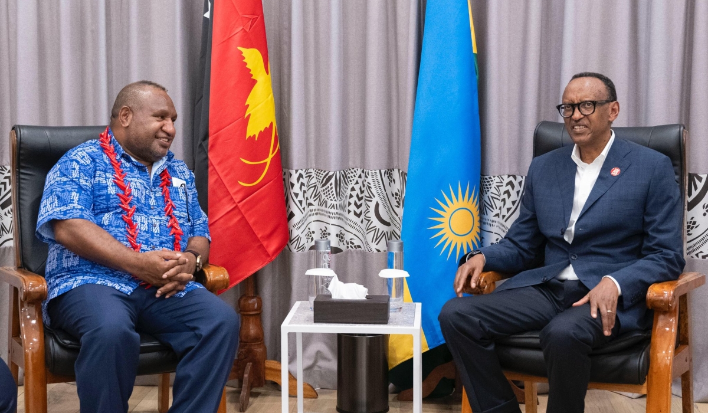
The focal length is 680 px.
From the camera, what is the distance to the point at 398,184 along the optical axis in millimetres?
2898

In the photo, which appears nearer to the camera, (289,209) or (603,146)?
(603,146)

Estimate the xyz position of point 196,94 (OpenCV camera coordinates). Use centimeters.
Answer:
(-68, -49, 294)

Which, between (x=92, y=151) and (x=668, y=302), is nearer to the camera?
(x=668, y=302)

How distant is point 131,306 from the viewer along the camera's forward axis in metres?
2.14

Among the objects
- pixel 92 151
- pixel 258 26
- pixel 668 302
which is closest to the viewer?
pixel 668 302

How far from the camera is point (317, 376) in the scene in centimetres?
300

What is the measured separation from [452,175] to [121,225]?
47.8 inches

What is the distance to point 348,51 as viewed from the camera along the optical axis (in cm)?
292

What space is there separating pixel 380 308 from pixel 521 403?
0.99 metres

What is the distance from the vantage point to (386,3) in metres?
2.86

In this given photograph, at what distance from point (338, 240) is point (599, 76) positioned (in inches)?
49.6

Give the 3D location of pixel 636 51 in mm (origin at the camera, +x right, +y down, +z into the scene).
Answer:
(1142, -629, 2736)

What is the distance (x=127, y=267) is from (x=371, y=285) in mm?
1143

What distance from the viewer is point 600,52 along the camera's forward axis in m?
2.70

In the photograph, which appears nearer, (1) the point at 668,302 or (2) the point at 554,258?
(1) the point at 668,302

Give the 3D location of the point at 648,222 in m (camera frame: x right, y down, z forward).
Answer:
(0.92, 0.05, 2.12)

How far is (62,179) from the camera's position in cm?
217

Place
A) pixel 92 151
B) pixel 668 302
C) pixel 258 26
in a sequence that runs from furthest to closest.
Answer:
1. pixel 258 26
2. pixel 92 151
3. pixel 668 302

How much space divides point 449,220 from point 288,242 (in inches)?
29.7

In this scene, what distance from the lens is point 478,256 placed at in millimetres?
2270

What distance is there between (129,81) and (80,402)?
1.52m

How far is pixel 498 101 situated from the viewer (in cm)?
276
